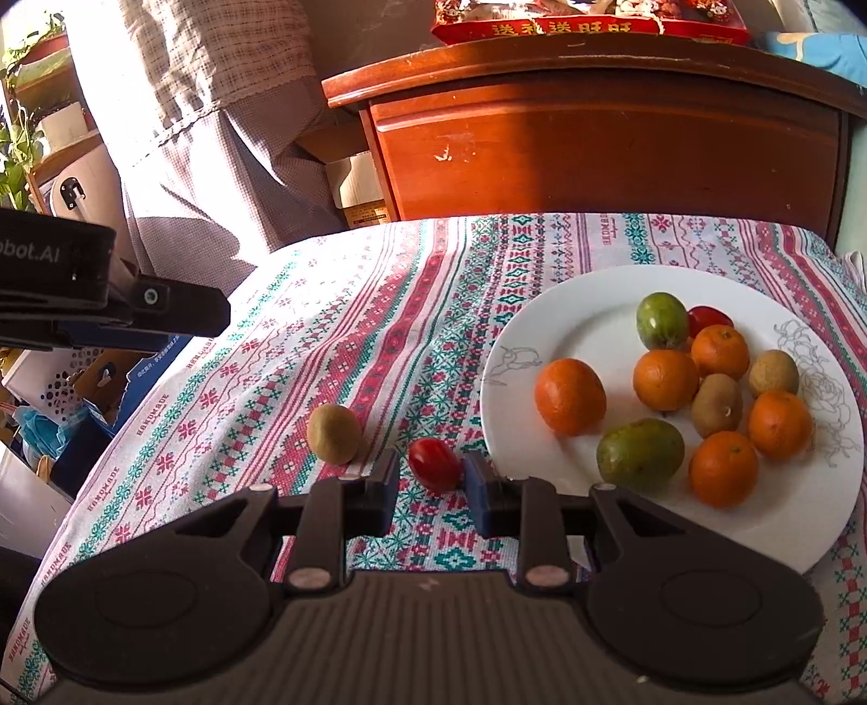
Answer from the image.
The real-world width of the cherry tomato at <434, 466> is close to 0.8 inches.
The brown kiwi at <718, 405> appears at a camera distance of 5.3 inches.
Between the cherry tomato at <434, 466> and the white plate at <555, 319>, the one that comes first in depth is the cherry tomato.
